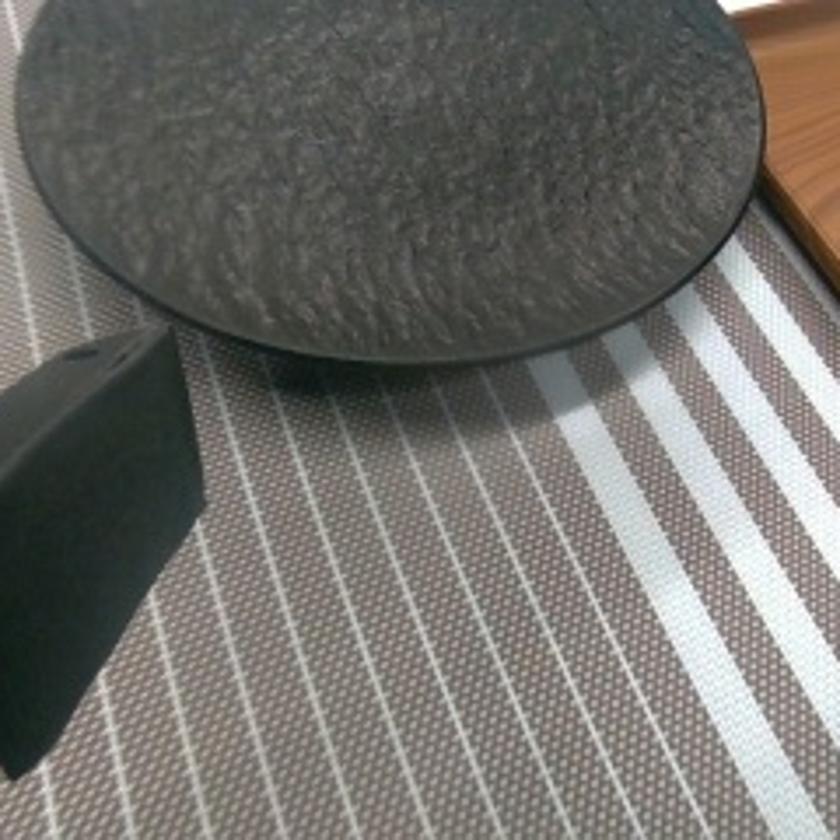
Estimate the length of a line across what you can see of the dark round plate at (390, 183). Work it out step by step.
True span ≈ 18.2 cm
Opposite edges: (36, 182), (750, 182)
Span in the image = 750 − 36 = 714 px
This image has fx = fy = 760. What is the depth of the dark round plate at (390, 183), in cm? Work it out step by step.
Depth = focal length × true span / span in the image = 760 × 18.2 / 714 = 19.4 cm
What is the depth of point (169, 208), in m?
0.192
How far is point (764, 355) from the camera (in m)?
0.210
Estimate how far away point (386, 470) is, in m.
0.181
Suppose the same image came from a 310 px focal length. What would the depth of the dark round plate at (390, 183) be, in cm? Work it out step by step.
Depth = focal length × true span / span in the image = 310 × 18.2 / 714 = 7.9 cm
